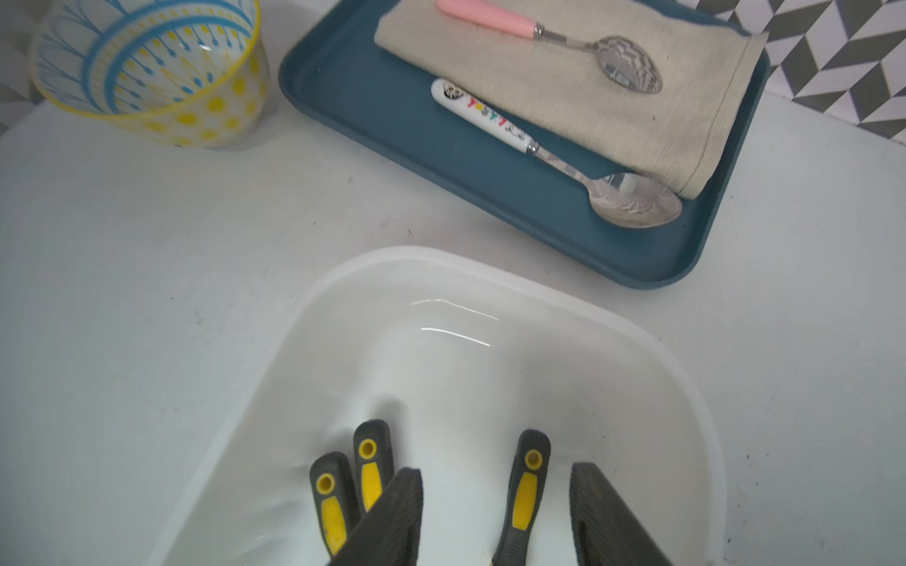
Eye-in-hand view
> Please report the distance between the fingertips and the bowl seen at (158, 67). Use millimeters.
About 328 mm
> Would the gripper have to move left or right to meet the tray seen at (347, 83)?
Left
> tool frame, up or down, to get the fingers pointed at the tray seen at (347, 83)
Up
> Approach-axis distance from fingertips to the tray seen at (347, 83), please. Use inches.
About 8 in
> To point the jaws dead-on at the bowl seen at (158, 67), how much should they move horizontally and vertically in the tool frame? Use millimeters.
227 mm left / 120 mm up
